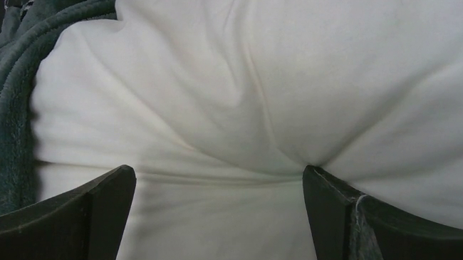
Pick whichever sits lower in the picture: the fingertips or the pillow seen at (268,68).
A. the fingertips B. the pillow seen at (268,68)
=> A. the fingertips
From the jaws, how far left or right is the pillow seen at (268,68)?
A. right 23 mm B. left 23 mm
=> A. right 23 mm
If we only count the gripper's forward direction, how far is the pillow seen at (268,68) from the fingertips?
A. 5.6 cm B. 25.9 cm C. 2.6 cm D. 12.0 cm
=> C. 2.6 cm
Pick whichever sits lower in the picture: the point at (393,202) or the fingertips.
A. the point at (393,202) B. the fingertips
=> A. the point at (393,202)
